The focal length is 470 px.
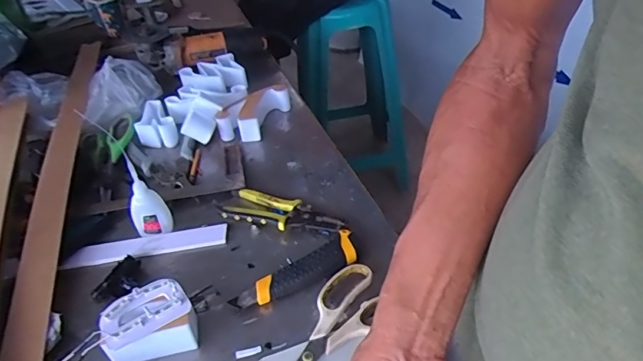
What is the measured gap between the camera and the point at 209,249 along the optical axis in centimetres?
58.0

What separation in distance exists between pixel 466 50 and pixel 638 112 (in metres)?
2.55

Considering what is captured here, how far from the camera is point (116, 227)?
628 mm

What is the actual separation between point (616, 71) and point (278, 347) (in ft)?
1.25

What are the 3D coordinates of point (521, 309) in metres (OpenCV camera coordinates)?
(0.109, 0.070, 0.255)

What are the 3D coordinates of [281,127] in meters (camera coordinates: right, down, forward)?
(-0.068, -0.089, 0.795)

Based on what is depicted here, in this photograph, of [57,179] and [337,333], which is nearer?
[337,333]

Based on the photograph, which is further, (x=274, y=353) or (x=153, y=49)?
(x=153, y=49)

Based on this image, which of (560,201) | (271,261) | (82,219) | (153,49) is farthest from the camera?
(153,49)

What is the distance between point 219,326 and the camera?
0.50 meters

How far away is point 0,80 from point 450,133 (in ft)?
2.62

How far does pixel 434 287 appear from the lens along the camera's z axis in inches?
13.24

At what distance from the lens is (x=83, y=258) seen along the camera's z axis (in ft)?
1.89

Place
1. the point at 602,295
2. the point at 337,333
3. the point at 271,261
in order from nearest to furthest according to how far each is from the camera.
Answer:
the point at 602,295 < the point at 337,333 < the point at 271,261

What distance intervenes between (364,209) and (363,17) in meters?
0.93

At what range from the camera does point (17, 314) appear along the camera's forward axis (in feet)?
1.66

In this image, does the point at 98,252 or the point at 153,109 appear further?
the point at 153,109

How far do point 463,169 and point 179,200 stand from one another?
0.41 meters

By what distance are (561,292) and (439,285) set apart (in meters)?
0.11

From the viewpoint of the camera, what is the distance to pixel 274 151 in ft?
2.42

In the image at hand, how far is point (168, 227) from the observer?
0.60 metres

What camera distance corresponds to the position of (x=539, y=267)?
24.6cm

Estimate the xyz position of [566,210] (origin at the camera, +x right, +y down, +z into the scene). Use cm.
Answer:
(13.1, 1.6, 25.0)
